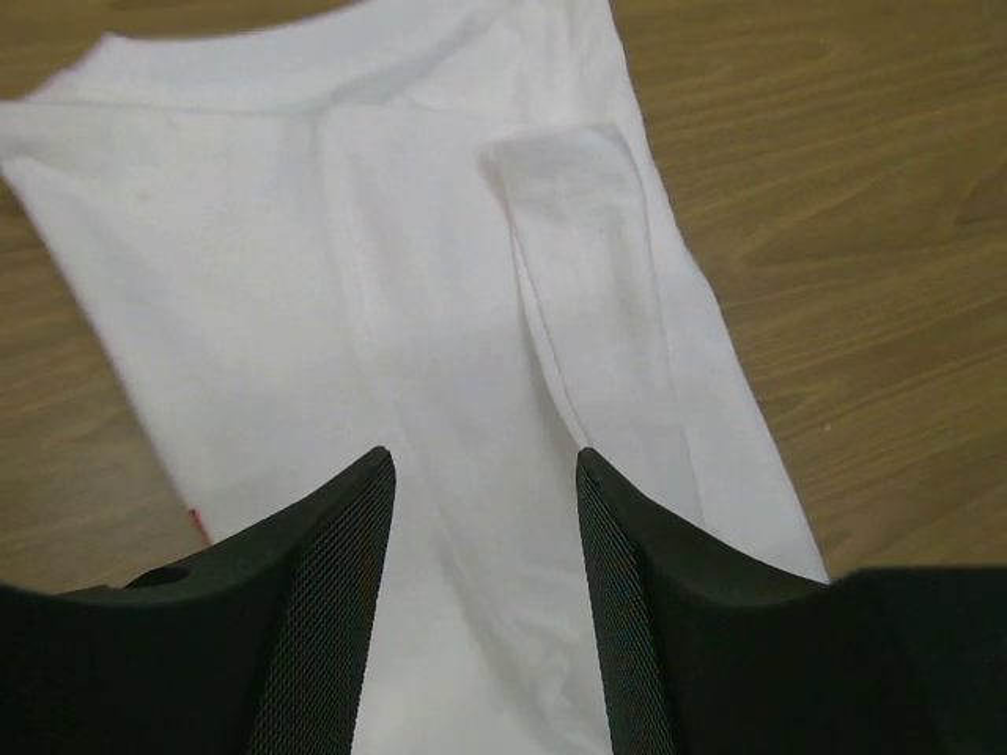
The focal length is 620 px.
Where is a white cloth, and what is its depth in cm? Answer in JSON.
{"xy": [343, 232], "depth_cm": 24.4}
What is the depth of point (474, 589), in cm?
25.2
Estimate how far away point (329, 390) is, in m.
0.243
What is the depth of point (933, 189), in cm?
30.9
